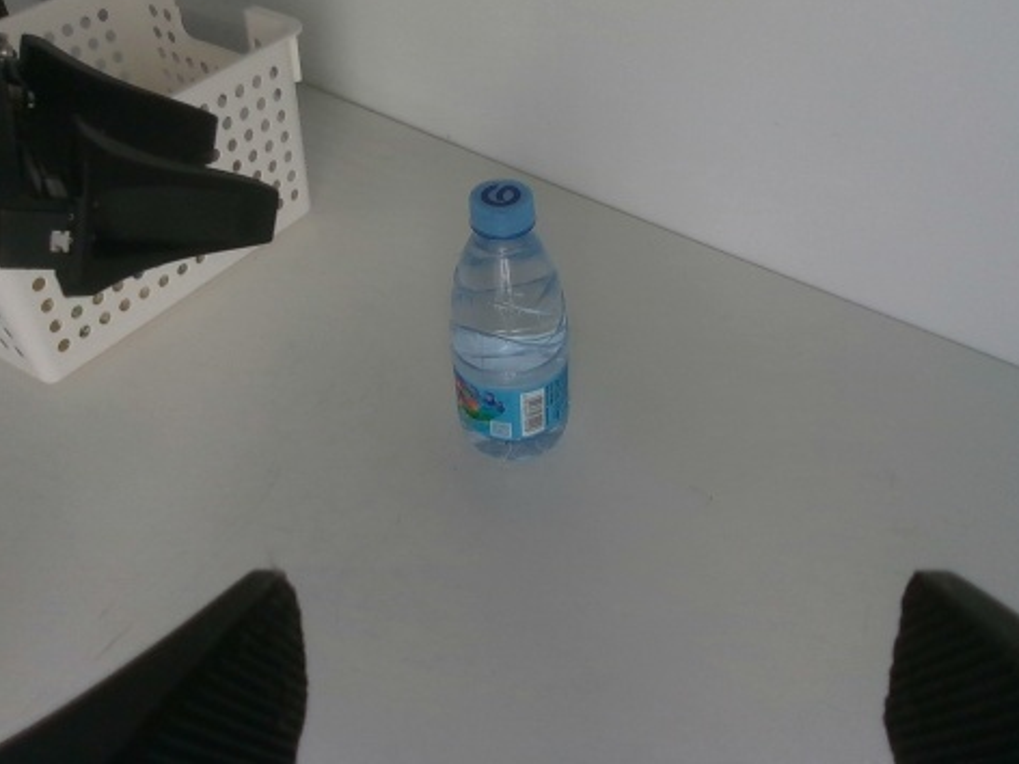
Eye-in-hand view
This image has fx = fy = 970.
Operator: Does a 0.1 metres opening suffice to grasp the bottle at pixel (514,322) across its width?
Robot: Yes.
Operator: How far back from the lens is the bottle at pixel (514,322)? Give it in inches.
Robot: 19.0 inches.
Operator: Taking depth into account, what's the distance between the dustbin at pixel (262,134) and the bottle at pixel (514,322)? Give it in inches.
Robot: 11.6 inches.
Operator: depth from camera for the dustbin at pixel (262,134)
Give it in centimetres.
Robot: 67.2 centimetres.
